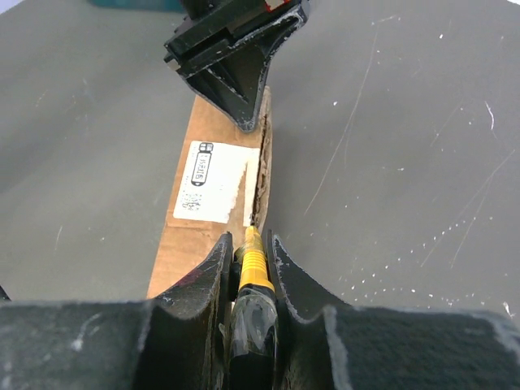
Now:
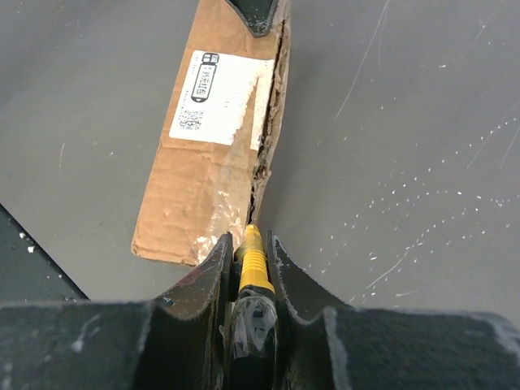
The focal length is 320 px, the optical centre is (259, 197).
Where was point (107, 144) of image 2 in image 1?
[100, 230]
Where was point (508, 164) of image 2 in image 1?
[457, 263]
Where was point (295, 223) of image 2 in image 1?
hidden
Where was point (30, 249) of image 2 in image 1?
hidden
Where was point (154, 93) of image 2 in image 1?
[146, 184]
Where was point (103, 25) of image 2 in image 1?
[107, 120]
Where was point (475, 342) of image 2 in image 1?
on the gripper
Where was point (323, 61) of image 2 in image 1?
[296, 160]
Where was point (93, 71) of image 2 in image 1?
[94, 161]
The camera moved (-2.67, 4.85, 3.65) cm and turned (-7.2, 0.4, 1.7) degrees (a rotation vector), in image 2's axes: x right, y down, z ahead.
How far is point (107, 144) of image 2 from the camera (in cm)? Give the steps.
Same point in image 1: (100, 230)
Lens distortion: small
Without the rotation = (100, 230) rotated by (7.2, -0.4, -1.7) degrees = (99, 194)
Shift in y = 194 - 144 = 50 px
Pixels from centre = 194 - 197 = -3 px
Depth = (focal length * move down - pixels from centre * move ahead) / shift = (320 * 4.85 - (-3) * 3.65) / 50 = (1552 - (-10.95)) / 50 = 1562.95 / 50 = 31.3 cm
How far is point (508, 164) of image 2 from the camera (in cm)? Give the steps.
Same point in image 1: (457, 263)
Lens distortion: small
Without the rotation = (457, 263) rotated by (7.2, -0.4, -1.7) degrees = (452, 216)
Shift in x = 452 - 508 = -56 px
Pixels from centre = 452 - 259 = 193 px
Depth = (focal length * move right - pixels from centre * move ahead) / shift = (320 * (-2.67) - 193 * 3.65) / (-56) = (-854.4 - 704.45) / (-56) = -1558.85 / (-56) = 27.8 cm
